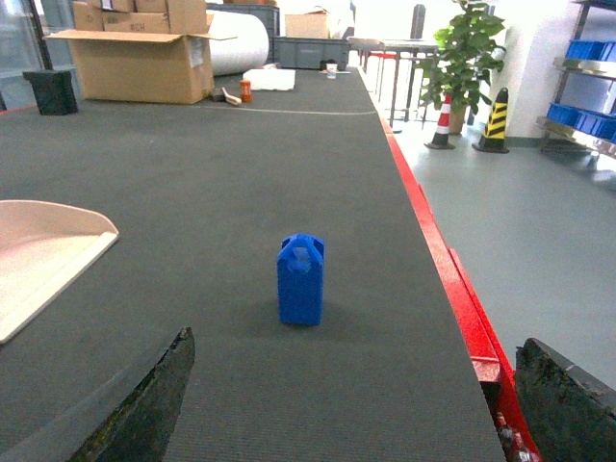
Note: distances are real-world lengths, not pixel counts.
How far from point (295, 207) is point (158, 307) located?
1.071 ft

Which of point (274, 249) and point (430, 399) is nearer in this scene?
point (430, 399)

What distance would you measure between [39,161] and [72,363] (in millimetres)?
721

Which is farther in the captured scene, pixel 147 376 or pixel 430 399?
pixel 430 399

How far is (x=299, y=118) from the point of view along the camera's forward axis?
1.356m

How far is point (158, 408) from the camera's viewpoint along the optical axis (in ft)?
0.257

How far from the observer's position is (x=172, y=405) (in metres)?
0.086

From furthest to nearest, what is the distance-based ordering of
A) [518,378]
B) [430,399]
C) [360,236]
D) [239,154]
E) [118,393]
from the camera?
[239,154]
[360,236]
[430,399]
[518,378]
[118,393]

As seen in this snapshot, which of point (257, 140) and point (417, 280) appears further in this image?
point (257, 140)

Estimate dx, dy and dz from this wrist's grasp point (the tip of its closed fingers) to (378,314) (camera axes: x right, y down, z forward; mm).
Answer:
(64, 63, 337)

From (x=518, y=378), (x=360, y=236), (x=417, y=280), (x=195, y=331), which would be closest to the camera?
(x=518, y=378)

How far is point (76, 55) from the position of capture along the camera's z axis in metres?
1.439

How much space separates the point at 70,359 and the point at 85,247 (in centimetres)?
22.2

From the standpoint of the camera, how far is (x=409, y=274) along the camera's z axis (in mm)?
513

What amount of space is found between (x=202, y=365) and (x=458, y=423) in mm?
233

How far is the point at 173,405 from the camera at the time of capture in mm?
87

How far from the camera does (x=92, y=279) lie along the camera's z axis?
48.5 centimetres

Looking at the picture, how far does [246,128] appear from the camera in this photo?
1.202 meters

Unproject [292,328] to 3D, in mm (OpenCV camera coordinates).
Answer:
(-24, 96, 413)

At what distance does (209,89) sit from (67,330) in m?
1.496

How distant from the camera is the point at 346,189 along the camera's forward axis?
2.598ft

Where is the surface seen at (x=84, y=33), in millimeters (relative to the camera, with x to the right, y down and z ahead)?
(-831, -745, 1385)

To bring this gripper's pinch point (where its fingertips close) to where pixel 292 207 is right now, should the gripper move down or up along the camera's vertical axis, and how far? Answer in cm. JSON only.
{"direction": "up", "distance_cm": 8.0}

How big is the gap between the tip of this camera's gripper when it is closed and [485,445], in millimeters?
276

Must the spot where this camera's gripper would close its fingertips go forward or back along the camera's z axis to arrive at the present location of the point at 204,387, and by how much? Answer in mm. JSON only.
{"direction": "forward", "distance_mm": 244}

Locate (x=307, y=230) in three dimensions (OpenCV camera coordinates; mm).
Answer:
(-11, -14, 619)

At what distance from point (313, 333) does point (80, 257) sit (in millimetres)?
341
